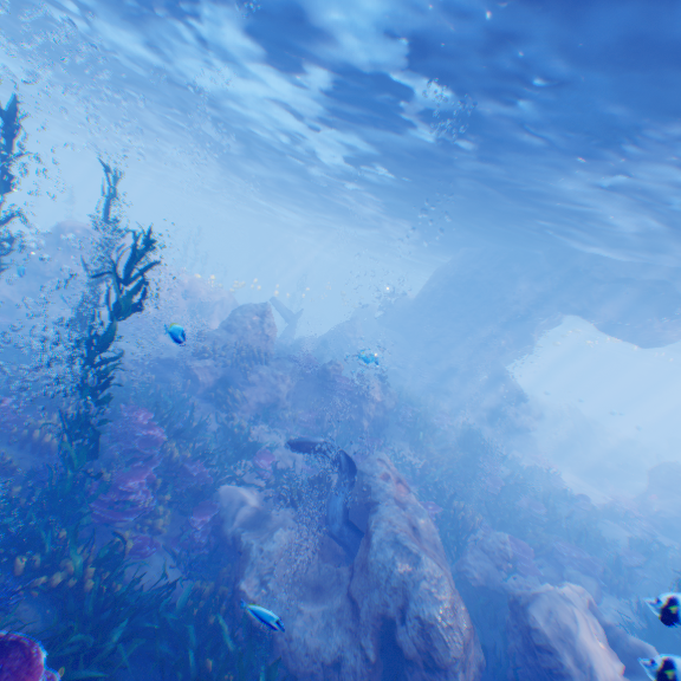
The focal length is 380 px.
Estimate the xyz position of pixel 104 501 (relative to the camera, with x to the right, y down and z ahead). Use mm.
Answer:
(-5197, 3557, 8236)

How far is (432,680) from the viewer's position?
20.7 feet

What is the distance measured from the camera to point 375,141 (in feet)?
52.3

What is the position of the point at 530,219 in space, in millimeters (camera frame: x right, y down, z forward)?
(9272, -5920, 18680)

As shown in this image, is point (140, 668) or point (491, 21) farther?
point (491, 21)

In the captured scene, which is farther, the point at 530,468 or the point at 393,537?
the point at 530,468

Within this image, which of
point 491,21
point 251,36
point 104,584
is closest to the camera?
point 104,584

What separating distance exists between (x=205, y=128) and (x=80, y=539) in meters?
21.9

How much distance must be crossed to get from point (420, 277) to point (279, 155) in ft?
119

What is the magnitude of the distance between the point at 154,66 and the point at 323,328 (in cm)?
4845

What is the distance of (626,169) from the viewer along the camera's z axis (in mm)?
11936

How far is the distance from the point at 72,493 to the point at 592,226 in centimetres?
2068

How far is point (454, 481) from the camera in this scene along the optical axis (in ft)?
49.7

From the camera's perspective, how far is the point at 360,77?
1186 centimetres

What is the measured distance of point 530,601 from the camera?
292 inches

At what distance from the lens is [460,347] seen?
1088 inches

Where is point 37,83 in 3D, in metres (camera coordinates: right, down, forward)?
(-19.65, -16.64, 24.36)

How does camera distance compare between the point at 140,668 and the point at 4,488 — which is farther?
the point at 4,488

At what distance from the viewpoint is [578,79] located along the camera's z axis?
9031 millimetres

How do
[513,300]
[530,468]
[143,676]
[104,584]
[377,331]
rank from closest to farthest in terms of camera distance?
1. [143,676]
2. [104,584]
3. [530,468]
4. [513,300]
5. [377,331]

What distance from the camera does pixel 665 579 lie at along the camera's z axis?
1473cm

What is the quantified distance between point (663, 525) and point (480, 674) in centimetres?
1849

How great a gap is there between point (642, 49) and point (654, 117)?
2.39m
